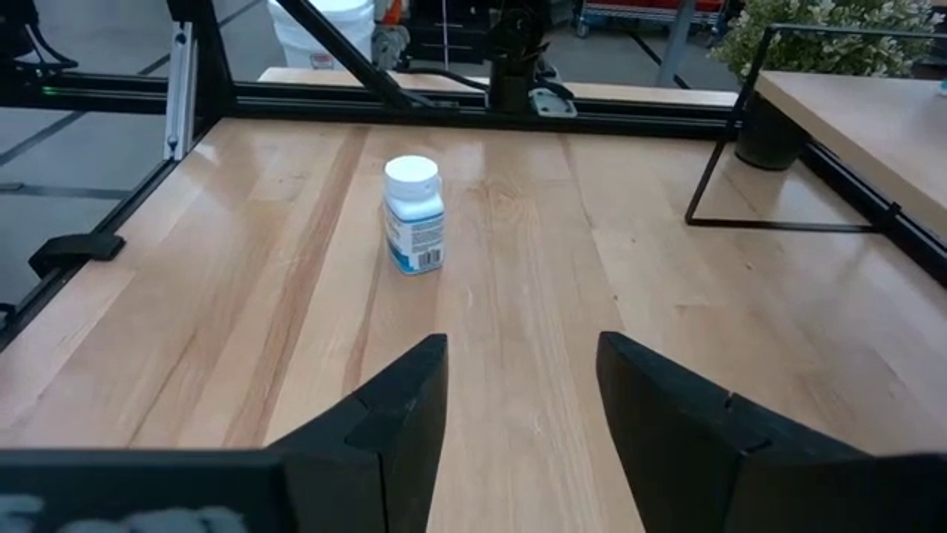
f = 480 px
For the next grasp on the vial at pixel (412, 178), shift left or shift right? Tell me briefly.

Left, that's it.

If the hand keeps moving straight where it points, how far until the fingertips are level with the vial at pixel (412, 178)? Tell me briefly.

25.4 cm from the fingertips.

